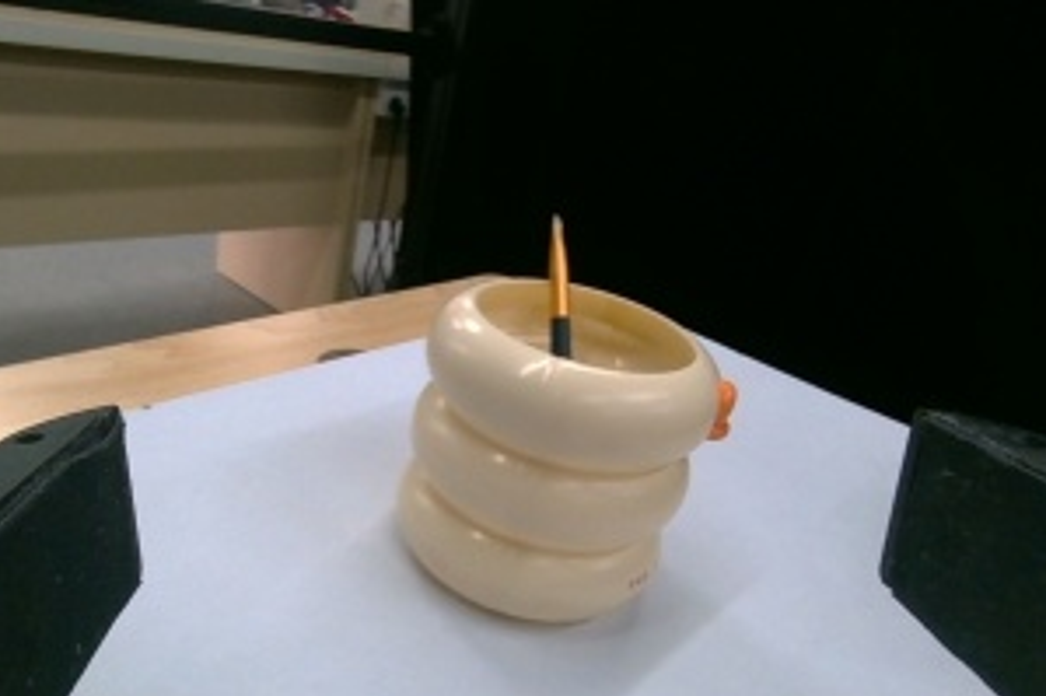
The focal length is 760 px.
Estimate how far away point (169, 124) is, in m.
1.493
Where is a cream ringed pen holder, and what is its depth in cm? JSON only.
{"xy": [561, 452], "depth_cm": 23.2}
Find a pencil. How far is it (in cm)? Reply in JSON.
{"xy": [561, 288], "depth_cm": 28.8}
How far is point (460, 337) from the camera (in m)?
0.243
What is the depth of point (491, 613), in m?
0.270
